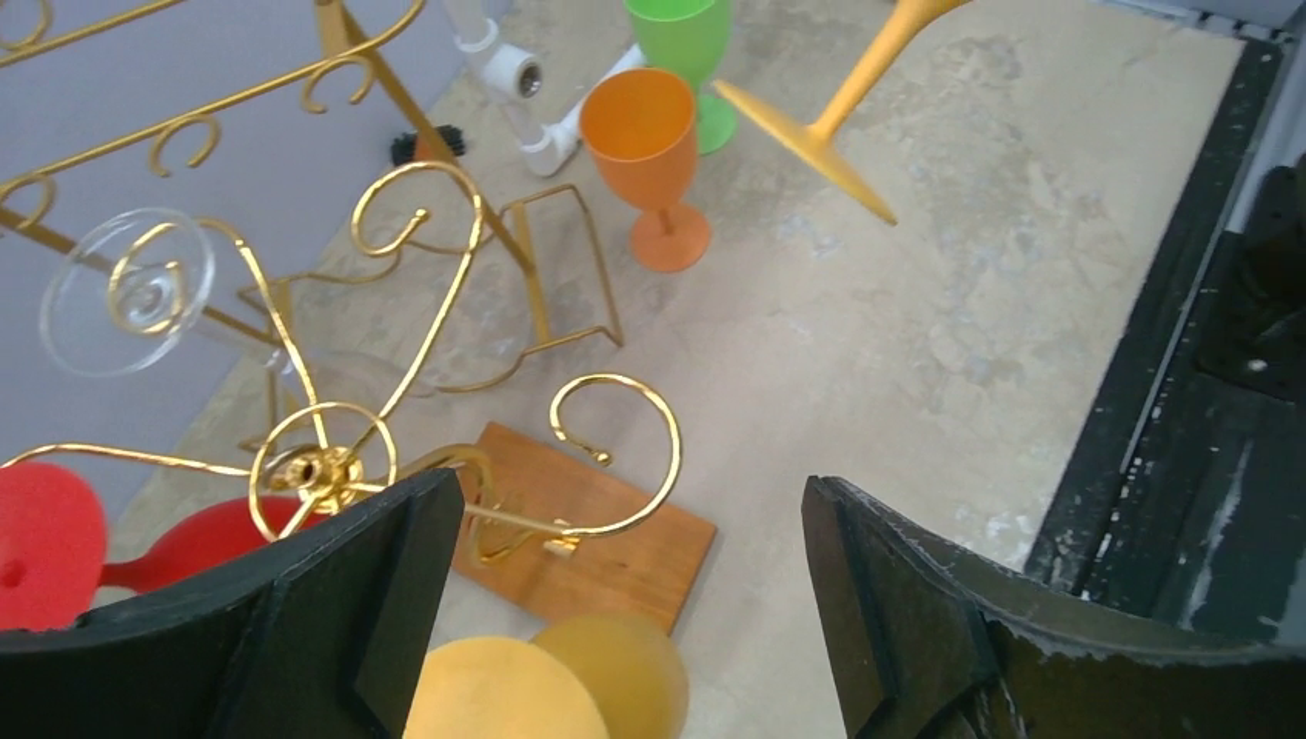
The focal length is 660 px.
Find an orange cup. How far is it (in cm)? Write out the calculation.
Location: (636, 111)
Edge pixels: (603, 176), (695, 165)
Span in pixels = √((695 - 603)² + (176 - 165)²) = 93 px
True span ≈ 6.8 cm
Depth = focal length × true span / span in pixels = 660 × 6.8 / 93 = 48.3 cm
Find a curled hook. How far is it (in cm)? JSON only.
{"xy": [184, 122], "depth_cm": 30.0}
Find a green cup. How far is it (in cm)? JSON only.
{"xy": [678, 45], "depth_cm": 52.1}
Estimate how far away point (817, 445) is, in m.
0.53
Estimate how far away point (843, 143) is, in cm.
62.4
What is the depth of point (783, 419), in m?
0.55
